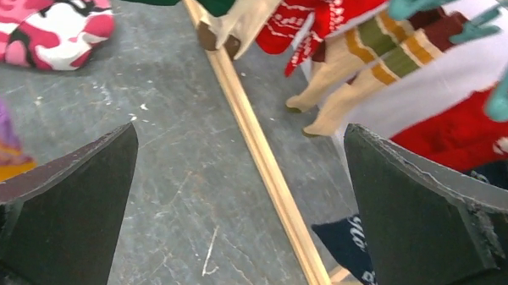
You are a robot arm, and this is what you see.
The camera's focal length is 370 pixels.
Tell me how much farther the gripper must advance to line up with the sock seen at (x=350, y=50). Roughly is fine.

That'd be 30 cm.

how much left or right till im lined up with the sock seen at (x=350, y=50)
Roughly is fine.

That's 16 cm to the right.

